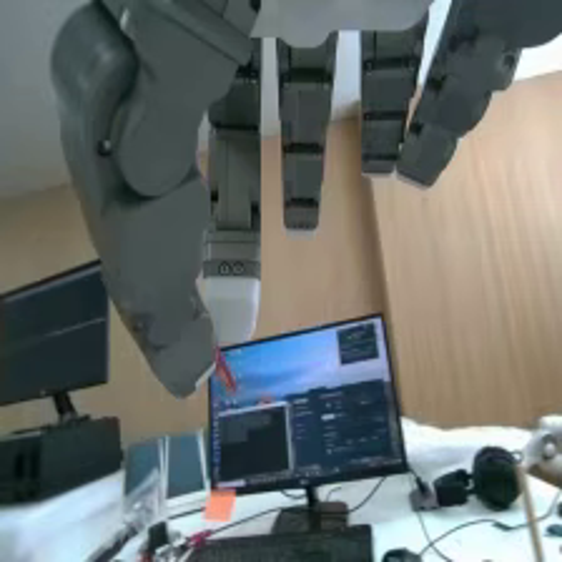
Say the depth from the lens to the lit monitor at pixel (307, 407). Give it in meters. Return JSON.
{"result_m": 0.97}
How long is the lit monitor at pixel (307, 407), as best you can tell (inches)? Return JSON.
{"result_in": 21}
